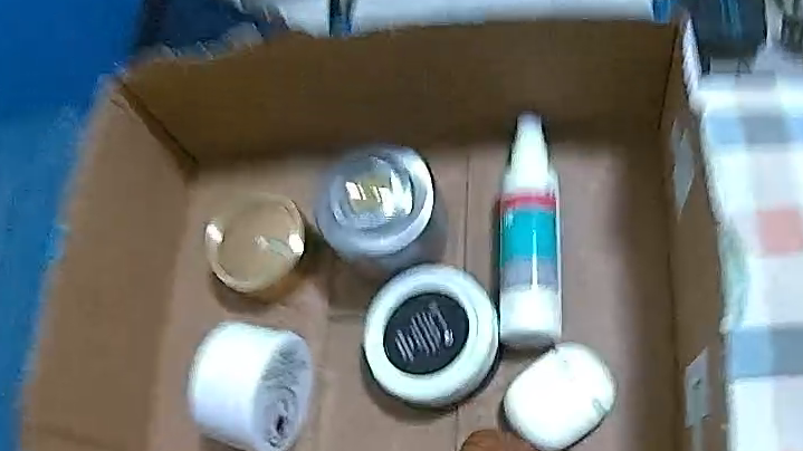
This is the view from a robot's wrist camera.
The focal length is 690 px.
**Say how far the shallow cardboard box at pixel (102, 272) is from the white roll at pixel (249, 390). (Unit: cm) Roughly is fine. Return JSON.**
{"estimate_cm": 13}

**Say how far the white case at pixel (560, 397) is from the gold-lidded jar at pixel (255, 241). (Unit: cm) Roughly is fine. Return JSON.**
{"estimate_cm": 20}

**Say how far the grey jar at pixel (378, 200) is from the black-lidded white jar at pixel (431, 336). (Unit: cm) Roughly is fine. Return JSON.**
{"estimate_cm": 8}

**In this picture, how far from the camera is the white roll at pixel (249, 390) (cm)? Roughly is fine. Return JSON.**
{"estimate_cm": 31}

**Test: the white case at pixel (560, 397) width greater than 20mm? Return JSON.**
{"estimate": true}

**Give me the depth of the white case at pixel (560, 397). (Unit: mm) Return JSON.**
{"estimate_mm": 332}

